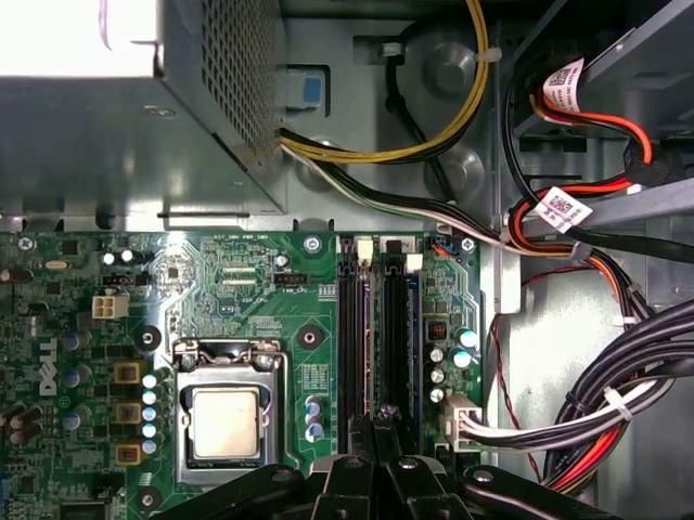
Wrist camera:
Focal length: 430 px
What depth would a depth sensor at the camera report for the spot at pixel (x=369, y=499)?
about 0.087 m
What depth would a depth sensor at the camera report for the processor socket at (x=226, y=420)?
about 0.194 m
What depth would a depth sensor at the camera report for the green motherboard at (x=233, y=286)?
about 0.201 m
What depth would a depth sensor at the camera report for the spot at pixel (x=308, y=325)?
about 0.201 m
